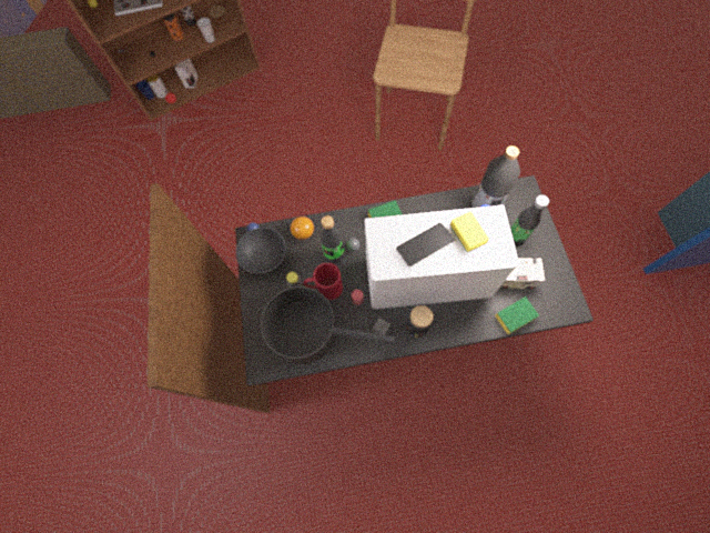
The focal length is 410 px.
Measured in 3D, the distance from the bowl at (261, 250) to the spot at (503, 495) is 4.8 feet.
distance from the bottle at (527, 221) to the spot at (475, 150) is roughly 4.6 feet
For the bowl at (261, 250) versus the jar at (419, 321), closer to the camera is the jar.
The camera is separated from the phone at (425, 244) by 3.4 feet.
